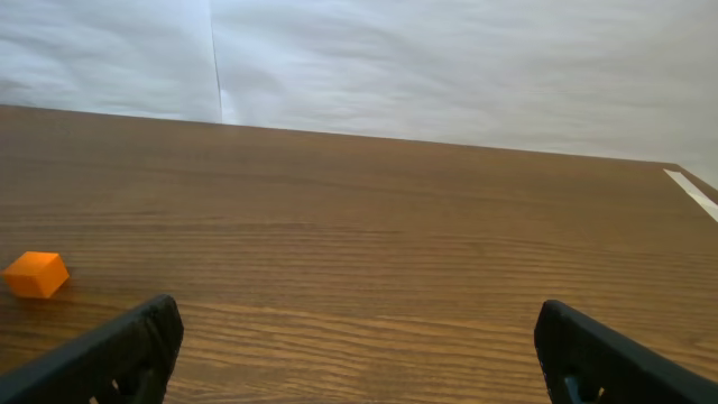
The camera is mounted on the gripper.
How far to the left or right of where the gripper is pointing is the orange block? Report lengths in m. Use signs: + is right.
-0.255
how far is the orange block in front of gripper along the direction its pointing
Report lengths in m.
0.148
